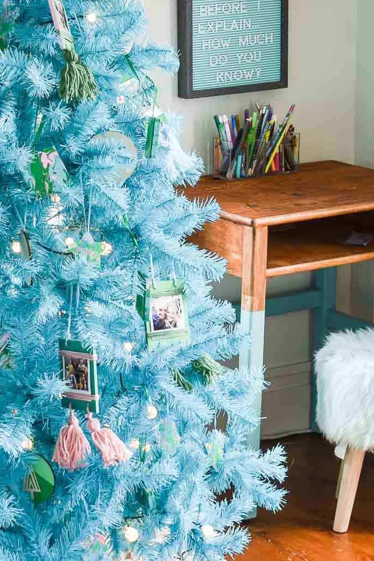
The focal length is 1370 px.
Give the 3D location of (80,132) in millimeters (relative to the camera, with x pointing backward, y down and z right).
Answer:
(-2539, -275, -199)

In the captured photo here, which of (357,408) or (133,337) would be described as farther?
(357,408)

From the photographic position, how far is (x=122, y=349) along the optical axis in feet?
8.69

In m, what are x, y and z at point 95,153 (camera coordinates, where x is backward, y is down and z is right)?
(-2.57, -0.24, -0.17)

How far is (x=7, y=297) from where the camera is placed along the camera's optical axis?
8.34 feet

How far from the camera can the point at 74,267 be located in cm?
255

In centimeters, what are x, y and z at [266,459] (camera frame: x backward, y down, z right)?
(-300, 38, 17)

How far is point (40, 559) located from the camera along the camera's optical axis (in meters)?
2.60

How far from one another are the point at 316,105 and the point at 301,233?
19.3 inches

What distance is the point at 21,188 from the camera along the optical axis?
253 cm

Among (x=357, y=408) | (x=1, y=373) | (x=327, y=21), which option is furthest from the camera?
(x=327, y=21)

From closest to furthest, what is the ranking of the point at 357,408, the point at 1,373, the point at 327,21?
the point at 1,373
the point at 357,408
the point at 327,21

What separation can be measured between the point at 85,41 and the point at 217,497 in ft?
4.76

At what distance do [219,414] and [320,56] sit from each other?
1.04 m

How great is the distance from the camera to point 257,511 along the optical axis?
3.54 metres

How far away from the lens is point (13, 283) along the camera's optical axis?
2.56 m

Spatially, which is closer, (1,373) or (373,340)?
(1,373)

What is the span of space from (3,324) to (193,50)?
123 centimetres

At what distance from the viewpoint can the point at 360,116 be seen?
13.0 ft

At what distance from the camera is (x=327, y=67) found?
3.88 meters

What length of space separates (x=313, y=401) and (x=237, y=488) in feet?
3.29

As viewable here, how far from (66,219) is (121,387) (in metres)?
0.37

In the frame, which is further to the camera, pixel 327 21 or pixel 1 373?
pixel 327 21
